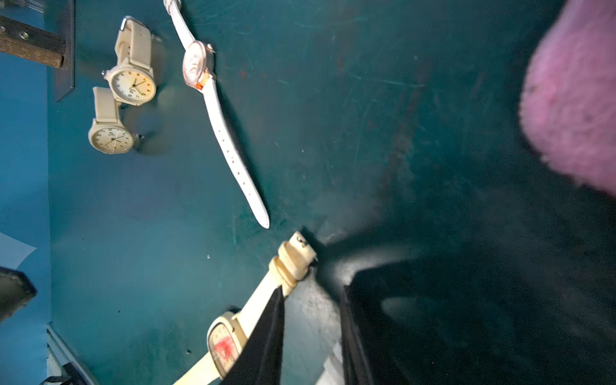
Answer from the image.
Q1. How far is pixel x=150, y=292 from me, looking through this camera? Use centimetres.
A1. 20.7 centimetres.

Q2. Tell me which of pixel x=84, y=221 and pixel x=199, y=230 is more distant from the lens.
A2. Pixel x=84, y=221.

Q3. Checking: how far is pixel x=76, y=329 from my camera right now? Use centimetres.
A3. 34.9 centimetres.

